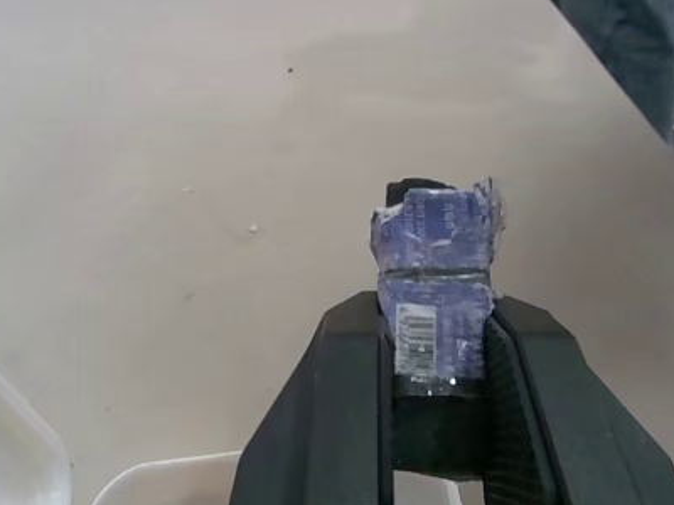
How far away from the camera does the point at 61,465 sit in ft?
0.589

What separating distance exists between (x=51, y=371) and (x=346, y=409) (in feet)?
0.541

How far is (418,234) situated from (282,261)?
0.141 m

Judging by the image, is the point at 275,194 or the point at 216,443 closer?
the point at 216,443

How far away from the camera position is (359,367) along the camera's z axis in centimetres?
7.5

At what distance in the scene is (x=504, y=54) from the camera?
1.076 ft

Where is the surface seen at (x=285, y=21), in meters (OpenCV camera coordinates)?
(-0.031, -0.139, 0.406)

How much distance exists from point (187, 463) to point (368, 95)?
0.202 m

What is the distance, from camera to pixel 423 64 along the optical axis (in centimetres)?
33.3

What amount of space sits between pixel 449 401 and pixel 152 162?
0.246 metres

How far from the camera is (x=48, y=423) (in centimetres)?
19.0

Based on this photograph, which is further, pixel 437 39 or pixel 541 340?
pixel 437 39

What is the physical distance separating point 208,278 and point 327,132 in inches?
3.90

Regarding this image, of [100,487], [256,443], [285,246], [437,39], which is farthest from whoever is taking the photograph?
[437,39]

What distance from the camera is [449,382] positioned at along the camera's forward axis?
8.3cm

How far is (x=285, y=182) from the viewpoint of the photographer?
27.1 cm

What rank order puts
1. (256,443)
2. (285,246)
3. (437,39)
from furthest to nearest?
(437,39) > (285,246) > (256,443)

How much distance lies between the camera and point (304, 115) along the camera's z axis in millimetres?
312

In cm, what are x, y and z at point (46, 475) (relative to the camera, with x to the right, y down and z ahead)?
(-7.6, 5.9, 17.8)

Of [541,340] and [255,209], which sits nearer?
[541,340]

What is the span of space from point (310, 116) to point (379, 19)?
0.109 m

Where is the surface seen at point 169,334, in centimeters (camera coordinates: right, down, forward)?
(-5.3, 2.6, 21.3)

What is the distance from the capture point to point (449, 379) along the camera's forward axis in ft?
0.272
